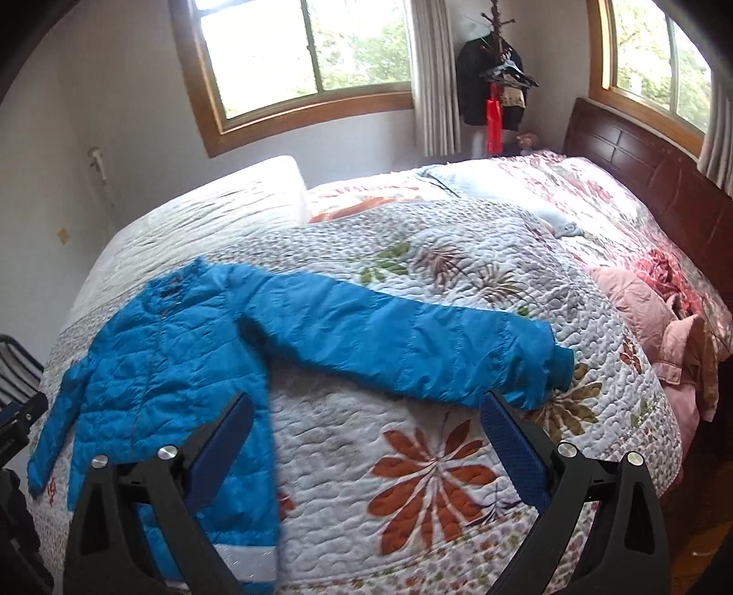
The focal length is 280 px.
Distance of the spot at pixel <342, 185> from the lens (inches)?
54.4 in
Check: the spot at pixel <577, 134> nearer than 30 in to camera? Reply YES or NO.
NO
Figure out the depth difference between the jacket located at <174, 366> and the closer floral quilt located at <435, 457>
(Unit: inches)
2.6 in
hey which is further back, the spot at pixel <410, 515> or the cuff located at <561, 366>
the cuff located at <561, 366>
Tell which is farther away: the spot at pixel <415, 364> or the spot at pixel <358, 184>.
the spot at pixel <358, 184>
